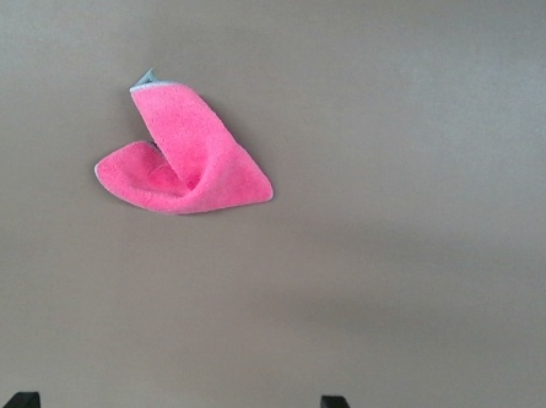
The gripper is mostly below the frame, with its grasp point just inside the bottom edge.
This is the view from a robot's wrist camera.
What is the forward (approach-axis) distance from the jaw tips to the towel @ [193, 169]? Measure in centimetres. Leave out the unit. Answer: 34.7
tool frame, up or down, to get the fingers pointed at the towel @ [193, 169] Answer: up
